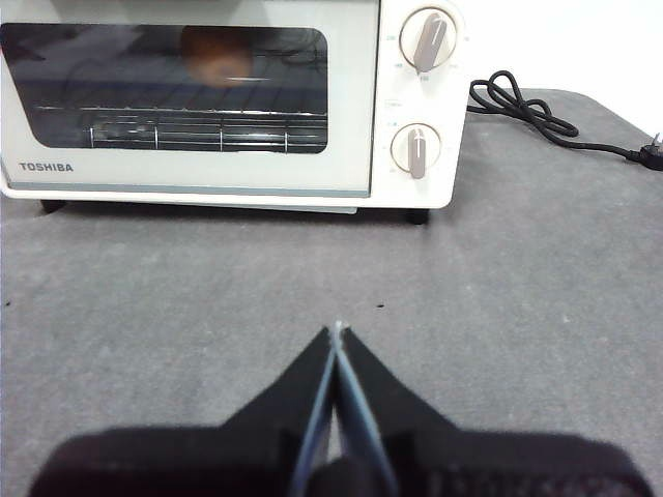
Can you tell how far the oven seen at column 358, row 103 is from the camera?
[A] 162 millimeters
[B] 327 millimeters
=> B
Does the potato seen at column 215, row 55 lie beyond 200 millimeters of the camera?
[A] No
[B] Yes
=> B
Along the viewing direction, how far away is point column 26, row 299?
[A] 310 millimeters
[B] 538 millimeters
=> A
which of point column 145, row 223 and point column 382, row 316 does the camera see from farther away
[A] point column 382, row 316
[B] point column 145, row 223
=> B
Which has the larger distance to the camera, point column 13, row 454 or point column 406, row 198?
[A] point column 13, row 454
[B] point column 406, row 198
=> B
